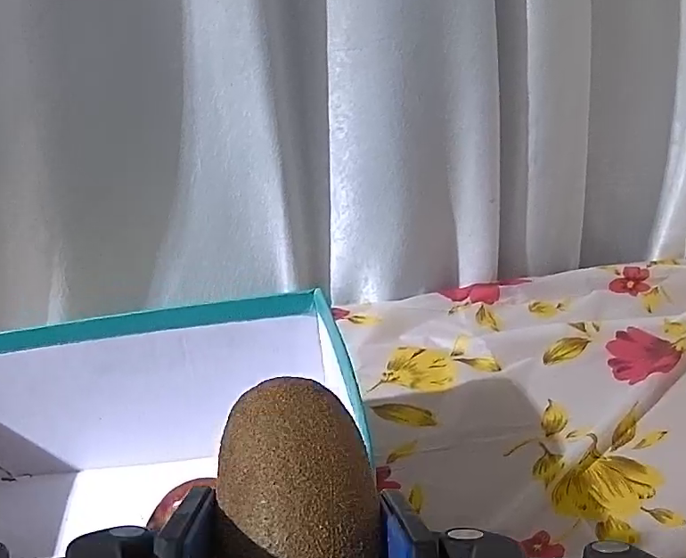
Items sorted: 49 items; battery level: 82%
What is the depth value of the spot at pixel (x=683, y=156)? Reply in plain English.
Depth: 23.0 inches.
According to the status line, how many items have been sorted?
49 items
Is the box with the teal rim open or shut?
The box is open at the top.
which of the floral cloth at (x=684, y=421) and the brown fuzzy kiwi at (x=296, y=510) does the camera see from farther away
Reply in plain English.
Probably the floral cloth.
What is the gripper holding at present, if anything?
A brown kiwi
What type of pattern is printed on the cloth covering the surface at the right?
Floral
